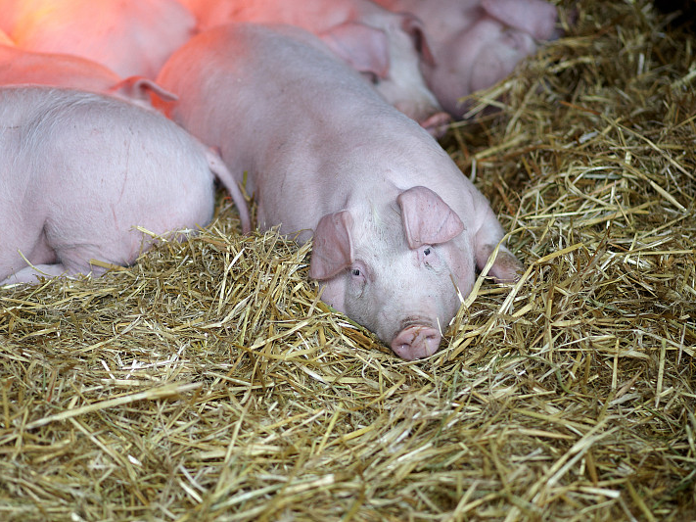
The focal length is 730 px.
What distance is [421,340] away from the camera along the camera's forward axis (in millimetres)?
2021

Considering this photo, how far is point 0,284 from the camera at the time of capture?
2.41m

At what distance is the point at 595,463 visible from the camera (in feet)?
5.50

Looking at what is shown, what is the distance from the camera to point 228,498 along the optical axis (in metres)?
1.59

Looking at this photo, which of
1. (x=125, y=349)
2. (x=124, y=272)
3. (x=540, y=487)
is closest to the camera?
(x=540, y=487)

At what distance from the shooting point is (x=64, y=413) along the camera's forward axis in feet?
5.79

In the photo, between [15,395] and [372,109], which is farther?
[372,109]

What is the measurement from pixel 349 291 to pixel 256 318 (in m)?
0.29

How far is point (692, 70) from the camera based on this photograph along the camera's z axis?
3.20m

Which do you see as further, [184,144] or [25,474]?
[184,144]

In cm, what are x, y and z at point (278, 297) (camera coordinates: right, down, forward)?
(-21, 11, 218)

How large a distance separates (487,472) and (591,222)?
1210mm

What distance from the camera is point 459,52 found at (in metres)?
3.63

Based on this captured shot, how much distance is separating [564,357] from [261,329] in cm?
86

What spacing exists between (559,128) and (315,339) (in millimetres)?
1608

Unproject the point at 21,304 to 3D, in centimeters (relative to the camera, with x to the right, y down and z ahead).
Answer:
(-100, 13, 225)

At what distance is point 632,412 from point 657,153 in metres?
1.29

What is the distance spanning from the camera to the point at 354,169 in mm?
2277

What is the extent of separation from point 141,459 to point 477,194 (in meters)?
1.38

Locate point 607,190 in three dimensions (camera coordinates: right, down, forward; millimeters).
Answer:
(956, -260, 2705)

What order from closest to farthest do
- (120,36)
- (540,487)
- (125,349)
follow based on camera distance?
(540,487) < (125,349) < (120,36)

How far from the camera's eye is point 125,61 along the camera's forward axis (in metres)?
3.26

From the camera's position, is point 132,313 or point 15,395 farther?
point 132,313
